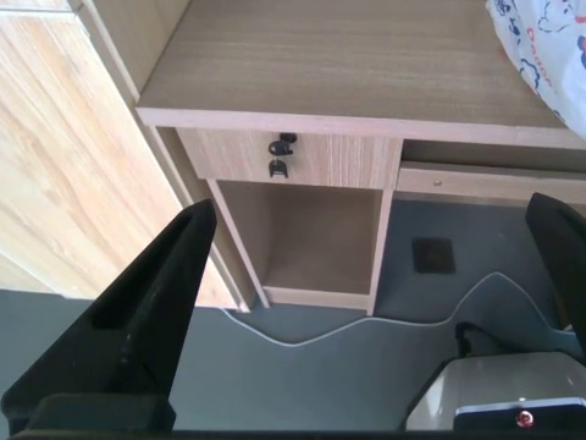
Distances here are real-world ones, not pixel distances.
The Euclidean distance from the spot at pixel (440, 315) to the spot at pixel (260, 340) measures 487 millimeters.
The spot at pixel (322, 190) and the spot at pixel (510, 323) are 635 millimeters apart.
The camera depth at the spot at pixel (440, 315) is 1049 millimeters.
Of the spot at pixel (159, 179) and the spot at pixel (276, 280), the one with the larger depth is the spot at pixel (276, 280).
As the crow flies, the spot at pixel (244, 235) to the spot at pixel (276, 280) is 239 millimeters.
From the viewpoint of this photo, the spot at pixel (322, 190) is 1170 millimeters away.
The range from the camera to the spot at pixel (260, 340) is 1066 millimeters.
